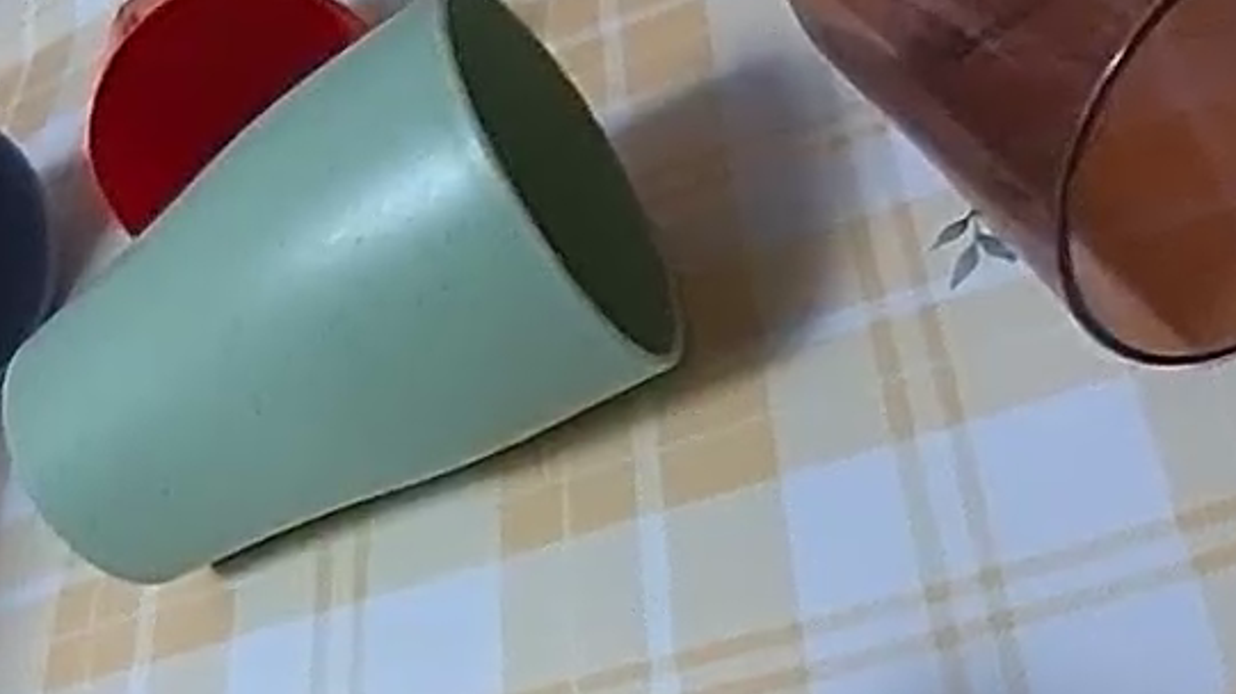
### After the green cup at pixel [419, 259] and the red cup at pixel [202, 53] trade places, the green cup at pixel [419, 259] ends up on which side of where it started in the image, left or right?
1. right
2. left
2

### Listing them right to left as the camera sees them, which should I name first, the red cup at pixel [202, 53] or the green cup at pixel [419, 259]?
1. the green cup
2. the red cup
1

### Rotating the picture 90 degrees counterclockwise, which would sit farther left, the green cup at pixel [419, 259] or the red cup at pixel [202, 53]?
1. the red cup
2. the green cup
1

